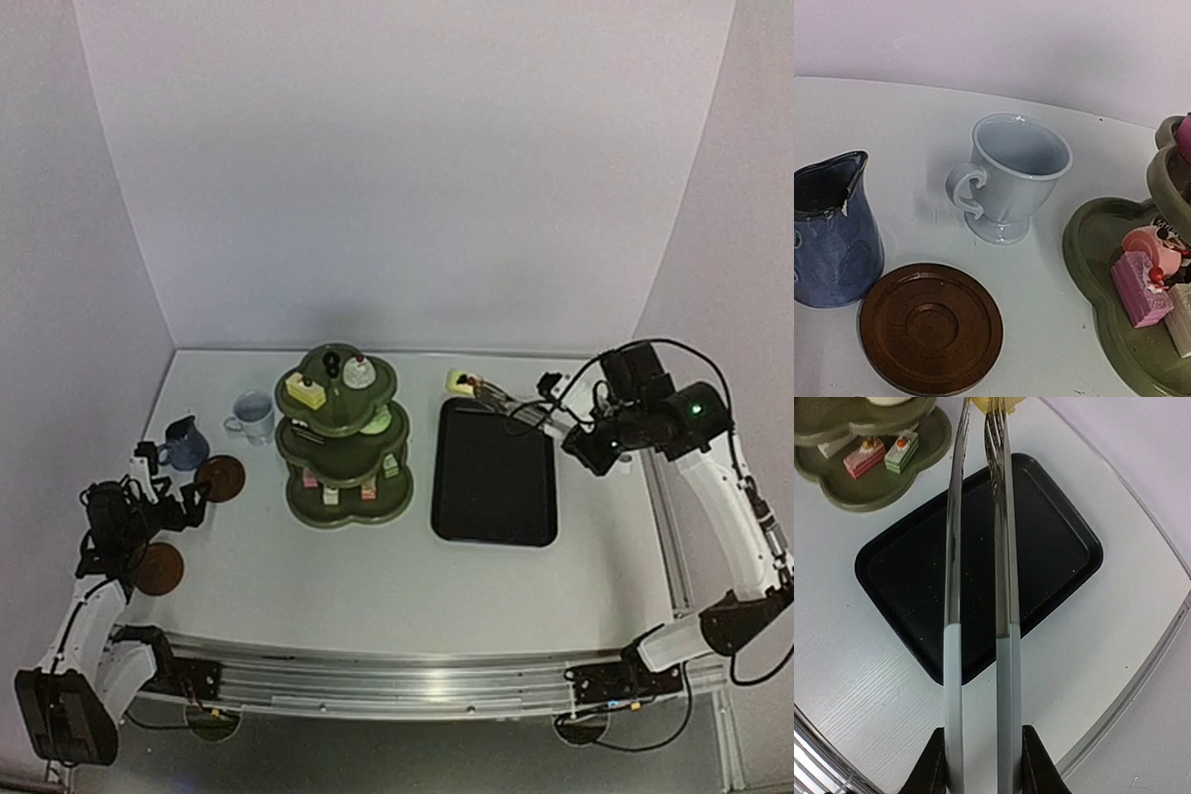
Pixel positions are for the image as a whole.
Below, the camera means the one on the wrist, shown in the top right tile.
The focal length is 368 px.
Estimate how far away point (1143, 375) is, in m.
0.285
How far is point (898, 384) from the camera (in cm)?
22.7
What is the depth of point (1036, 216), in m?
0.388
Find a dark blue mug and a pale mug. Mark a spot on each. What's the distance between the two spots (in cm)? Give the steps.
Dark blue mug: pixel (812, 235), depth: about 20.8 cm
Pale mug: pixel (1012, 174), depth: about 27.2 cm
Difference across the image: about 13.4 cm
Depth difference = 27.2 - 20.8 = 6.4 cm
Total distance = sqrt(difference across the image^2 + depth difference^2) = sqrt(13.4^2 + 6.4^2) = 14.8 cm
